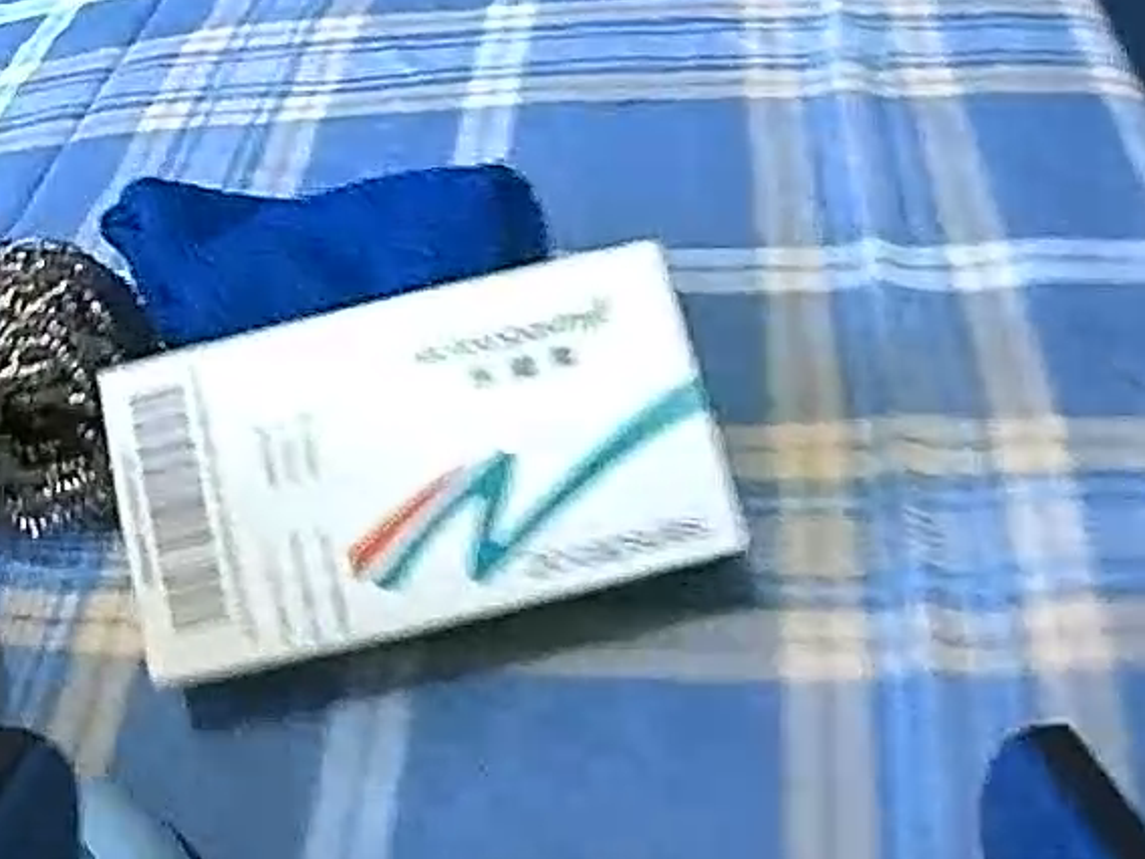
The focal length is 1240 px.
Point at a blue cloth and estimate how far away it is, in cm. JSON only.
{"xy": [212, 263], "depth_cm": 20.5}
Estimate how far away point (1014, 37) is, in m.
0.28
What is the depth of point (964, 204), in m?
0.24
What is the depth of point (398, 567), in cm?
17.7
